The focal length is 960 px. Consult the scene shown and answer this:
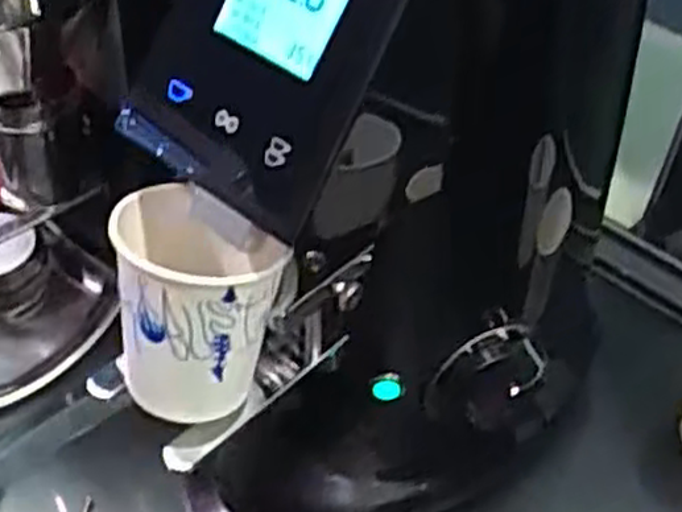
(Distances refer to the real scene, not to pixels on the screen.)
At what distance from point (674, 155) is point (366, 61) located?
353 mm

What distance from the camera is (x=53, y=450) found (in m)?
0.537

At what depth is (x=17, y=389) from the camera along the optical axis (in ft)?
1.856

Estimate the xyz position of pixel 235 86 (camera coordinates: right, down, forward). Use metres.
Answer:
(-0.037, -0.060, 0.340)

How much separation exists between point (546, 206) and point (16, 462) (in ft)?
1.059

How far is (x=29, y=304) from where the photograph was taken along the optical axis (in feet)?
2.002

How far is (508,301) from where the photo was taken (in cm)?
46.9

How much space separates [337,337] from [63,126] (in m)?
0.252

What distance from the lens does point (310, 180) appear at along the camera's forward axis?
326mm

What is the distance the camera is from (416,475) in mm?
480

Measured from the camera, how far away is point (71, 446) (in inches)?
21.11

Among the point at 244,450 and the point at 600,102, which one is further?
the point at 244,450

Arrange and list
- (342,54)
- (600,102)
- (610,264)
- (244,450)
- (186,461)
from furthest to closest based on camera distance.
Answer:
(610,264) > (244,450) > (600,102) > (186,461) > (342,54)

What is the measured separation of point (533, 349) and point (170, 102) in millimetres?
202

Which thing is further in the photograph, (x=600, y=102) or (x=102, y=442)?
(x=102, y=442)

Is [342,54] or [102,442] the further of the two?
[102,442]

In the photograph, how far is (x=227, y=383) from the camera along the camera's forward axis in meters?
0.382

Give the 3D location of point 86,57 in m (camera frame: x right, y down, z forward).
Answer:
(-0.142, -0.111, 0.532)

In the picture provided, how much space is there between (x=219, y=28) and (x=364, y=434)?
21.6cm

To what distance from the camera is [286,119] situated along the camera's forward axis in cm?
32.5

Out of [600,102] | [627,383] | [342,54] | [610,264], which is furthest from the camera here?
[610,264]

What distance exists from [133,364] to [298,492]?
0.494 feet

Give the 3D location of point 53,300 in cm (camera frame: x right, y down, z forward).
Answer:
(-18.7, 2.9, 61.9)
